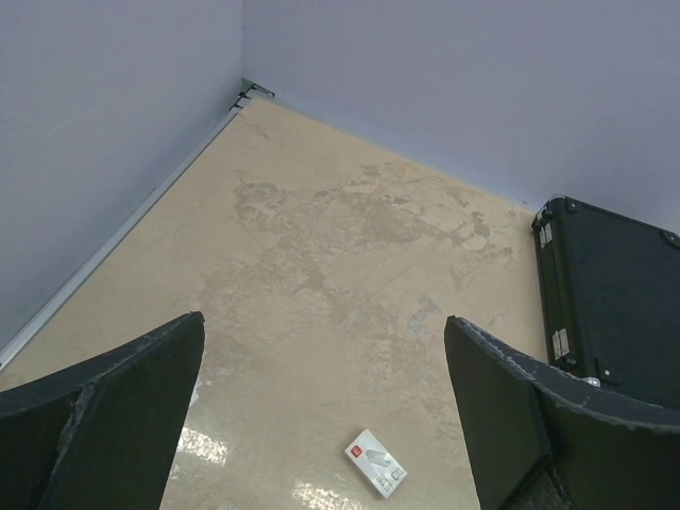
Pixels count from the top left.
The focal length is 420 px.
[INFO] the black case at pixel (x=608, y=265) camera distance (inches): 20.7
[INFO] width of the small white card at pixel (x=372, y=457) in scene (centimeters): 2.9
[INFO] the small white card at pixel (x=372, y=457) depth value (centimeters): 37.2
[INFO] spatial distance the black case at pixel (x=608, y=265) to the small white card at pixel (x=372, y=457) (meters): 0.388
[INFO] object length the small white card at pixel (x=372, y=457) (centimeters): 5.2
